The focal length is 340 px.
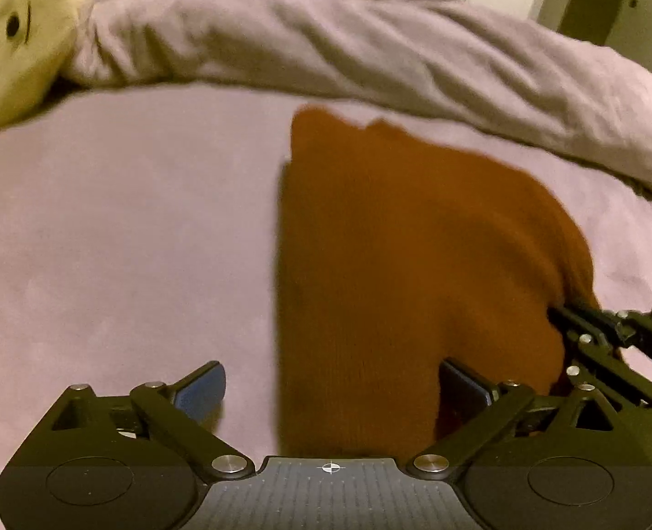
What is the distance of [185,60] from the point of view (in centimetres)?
35.9

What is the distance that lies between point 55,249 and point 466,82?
1.472 ft

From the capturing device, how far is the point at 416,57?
13.35 inches

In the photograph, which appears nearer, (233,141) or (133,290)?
(133,290)

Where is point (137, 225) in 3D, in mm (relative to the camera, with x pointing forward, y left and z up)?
(227, 140, 31)

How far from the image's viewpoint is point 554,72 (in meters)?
0.328

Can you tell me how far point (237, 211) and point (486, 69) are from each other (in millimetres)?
353

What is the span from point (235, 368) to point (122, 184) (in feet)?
0.637

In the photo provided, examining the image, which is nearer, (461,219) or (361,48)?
(461,219)

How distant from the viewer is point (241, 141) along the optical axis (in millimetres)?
303

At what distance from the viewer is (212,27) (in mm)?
332

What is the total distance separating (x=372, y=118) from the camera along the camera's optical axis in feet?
1.165

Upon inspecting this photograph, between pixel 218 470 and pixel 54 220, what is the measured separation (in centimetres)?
27.4

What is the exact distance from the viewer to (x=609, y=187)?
35.7 cm

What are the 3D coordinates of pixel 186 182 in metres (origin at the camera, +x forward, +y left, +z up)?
(0.261, 0.114, 0.068)

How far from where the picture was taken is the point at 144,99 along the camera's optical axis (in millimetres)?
352

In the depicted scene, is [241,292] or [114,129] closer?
[241,292]
